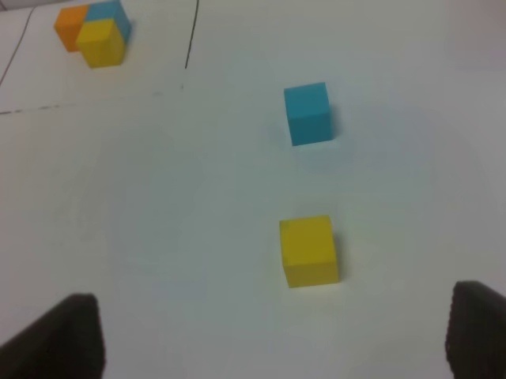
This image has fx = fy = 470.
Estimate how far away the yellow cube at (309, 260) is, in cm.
35.1
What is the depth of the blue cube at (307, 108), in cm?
42.9
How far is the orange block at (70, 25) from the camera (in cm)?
59.7
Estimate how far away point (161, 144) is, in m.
0.48
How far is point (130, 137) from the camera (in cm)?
49.6
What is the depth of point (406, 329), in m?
0.33
